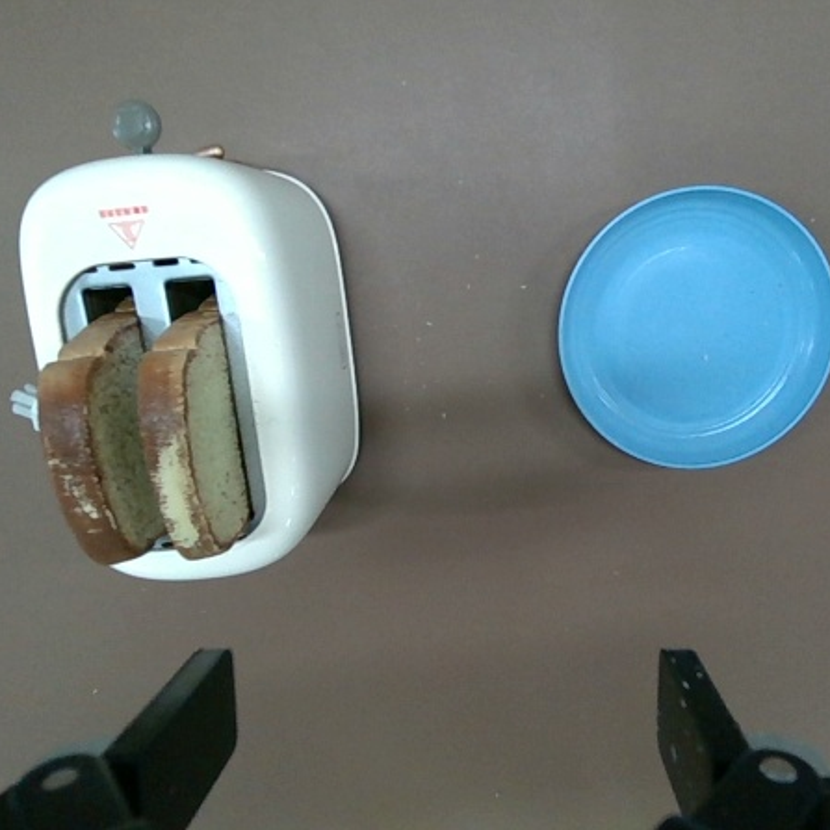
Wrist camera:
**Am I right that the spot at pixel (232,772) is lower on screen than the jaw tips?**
Yes.

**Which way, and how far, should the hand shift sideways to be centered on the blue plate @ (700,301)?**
15.8 cm right.

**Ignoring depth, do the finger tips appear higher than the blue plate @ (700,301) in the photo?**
No.

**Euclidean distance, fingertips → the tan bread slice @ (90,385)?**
22.3 cm.

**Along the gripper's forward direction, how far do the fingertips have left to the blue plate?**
36.3 cm.

